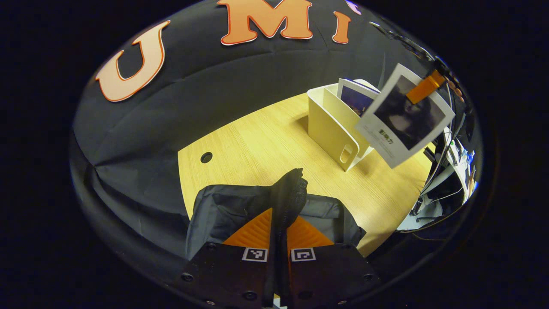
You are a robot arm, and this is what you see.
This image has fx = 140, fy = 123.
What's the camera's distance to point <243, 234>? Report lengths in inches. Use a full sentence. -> The range from the camera to point <243, 234> is 3.4 inches.
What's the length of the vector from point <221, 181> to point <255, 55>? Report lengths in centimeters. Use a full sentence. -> Point <221, 181> and point <255, 55> are 52.2 centimeters apart.
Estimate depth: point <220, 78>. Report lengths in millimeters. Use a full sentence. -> The distance between the lens and point <220, 78> is 379 millimeters.
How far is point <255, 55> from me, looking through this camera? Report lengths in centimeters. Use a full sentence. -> Point <255, 55> appears at a camera distance of 35.4 centimeters.
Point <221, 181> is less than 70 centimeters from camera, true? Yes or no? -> yes
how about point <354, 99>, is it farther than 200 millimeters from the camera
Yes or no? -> yes
